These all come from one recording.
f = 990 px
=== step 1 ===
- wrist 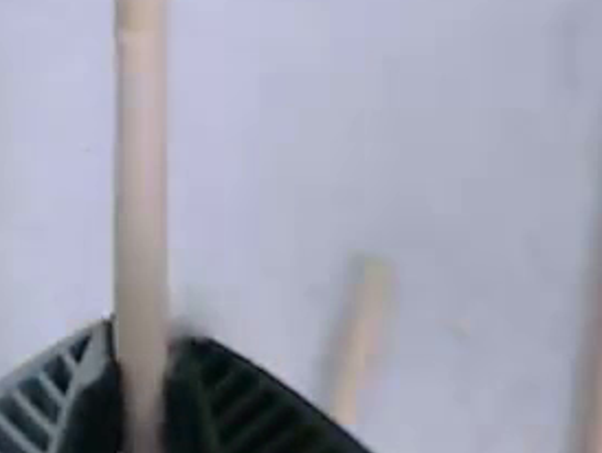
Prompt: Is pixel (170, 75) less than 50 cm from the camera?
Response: Yes.

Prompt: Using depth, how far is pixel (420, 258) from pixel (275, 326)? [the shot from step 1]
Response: Approx. 3.5 cm.

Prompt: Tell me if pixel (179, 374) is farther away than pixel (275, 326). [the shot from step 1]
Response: No.

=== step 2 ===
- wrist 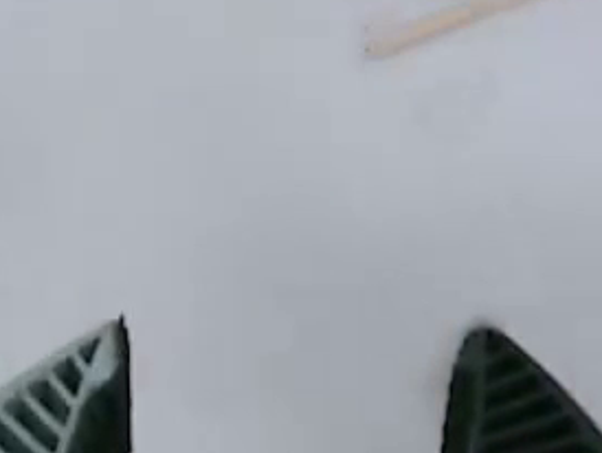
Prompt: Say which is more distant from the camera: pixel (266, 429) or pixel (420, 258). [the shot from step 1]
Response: Pixel (420, 258).

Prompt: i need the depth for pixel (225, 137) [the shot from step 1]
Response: Approx. 22.0 cm.

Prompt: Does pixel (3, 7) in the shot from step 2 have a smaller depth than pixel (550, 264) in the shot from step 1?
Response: No.

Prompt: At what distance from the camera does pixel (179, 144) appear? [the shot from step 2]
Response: Approx. 33.1 cm.

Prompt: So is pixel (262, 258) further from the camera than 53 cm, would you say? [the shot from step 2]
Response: No.

